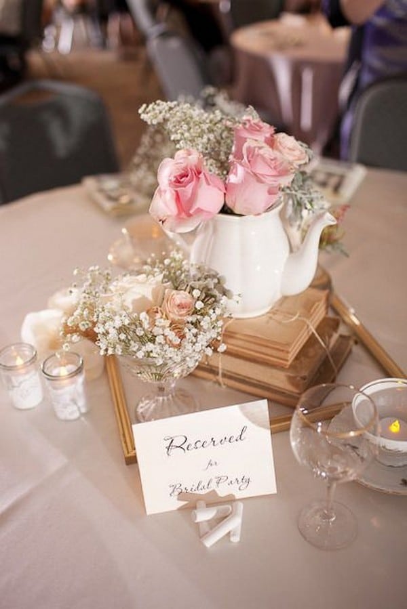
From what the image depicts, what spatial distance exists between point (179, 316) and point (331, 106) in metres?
2.84

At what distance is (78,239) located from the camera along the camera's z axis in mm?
1560

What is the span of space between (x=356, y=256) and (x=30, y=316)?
0.78 m

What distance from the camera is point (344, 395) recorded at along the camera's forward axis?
0.84 m

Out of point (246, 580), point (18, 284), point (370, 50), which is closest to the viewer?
point (246, 580)

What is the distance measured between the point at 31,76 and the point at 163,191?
20.7 ft

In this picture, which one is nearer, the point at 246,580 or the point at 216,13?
the point at 246,580

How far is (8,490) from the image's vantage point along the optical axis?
2.94 feet

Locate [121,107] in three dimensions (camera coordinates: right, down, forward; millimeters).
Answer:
(-730, -1764, 5473)

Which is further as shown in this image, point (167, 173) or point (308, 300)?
point (308, 300)

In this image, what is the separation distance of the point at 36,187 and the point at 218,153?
127 cm

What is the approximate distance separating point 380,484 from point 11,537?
0.52m

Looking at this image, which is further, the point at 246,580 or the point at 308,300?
the point at 308,300

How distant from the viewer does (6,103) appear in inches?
77.5

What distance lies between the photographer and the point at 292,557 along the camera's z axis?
2.59 feet

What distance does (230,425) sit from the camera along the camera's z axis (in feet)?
2.77

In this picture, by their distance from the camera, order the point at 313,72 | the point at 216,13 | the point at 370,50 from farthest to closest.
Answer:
the point at 216,13
the point at 313,72
the point at 370,50

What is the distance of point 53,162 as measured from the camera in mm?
2084

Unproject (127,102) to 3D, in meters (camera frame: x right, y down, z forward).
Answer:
(-0.69, -1.85, 5.61)

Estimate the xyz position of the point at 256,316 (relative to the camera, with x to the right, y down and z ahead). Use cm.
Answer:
(9, 2, 103)

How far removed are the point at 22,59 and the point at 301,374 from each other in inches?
227

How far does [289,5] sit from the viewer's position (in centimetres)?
542

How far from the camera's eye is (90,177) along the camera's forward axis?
1819 mm
